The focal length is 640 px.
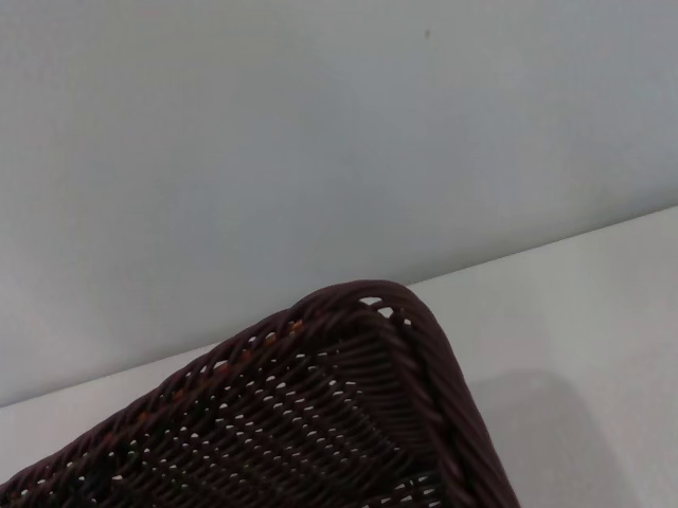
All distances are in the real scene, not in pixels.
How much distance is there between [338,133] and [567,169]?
0.14m

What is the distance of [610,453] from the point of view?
308 millimetres

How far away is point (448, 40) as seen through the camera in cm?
33.9

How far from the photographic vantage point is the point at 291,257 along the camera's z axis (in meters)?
0.45

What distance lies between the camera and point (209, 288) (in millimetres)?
470

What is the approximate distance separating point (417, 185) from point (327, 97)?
8.4 centimetres

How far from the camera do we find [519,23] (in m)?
0.33

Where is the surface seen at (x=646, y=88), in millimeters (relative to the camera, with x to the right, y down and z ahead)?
(168, -94, 363)

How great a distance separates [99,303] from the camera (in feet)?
1.57

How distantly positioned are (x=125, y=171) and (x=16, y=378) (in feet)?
0.84

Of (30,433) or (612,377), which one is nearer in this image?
(612,377)

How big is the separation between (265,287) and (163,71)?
178 mm

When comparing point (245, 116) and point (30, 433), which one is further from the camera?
point (30, 433)

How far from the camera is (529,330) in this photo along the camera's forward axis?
378mm

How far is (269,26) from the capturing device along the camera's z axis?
13.08 inches

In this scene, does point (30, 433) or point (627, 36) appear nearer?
point (627, 36)

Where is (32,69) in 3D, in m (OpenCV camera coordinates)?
(-0.168, -0.100, 0.347)

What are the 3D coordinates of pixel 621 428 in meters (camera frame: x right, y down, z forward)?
(0.134, 0.084, 0.315)

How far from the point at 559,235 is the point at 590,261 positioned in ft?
0.14

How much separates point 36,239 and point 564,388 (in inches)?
13.60

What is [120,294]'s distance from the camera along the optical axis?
473mm
